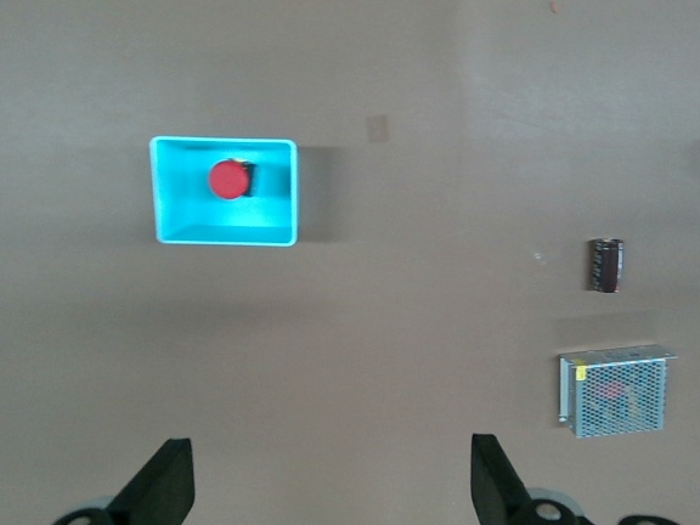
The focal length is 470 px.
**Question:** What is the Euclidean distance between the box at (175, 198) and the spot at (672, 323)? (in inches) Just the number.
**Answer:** 24.5

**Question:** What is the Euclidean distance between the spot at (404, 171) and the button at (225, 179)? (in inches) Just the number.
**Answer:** 7.9

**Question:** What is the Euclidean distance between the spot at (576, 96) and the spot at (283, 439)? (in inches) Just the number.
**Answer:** 21.8

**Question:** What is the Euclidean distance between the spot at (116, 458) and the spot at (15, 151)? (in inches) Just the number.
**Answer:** 16.0

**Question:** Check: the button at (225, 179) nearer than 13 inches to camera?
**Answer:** no

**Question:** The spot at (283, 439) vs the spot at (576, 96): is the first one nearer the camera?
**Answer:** no

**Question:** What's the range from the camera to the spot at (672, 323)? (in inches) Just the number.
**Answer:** 22.8

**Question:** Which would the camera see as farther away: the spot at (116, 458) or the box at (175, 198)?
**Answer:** spot at (116, 458)

